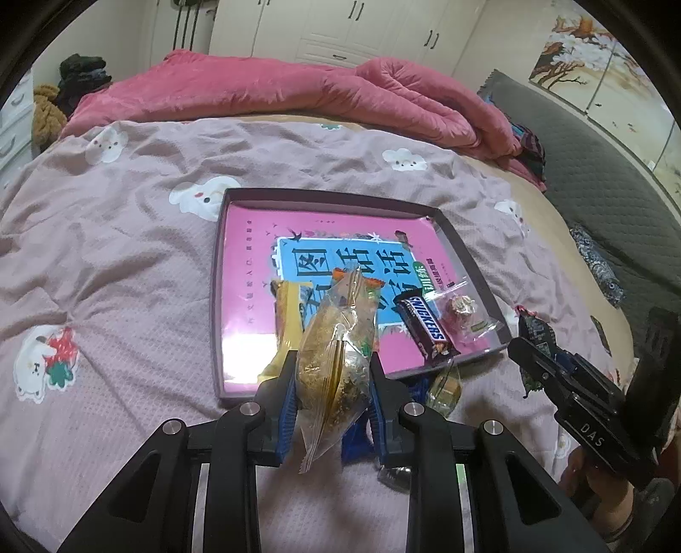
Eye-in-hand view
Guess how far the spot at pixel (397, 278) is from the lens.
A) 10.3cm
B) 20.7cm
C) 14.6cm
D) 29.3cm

D

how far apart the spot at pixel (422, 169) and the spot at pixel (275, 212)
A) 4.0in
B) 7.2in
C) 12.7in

C

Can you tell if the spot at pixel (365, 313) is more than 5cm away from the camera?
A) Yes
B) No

A

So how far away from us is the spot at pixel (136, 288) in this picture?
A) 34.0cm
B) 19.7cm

B

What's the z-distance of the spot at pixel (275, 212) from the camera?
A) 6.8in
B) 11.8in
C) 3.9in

B

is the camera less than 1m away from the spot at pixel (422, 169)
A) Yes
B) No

A

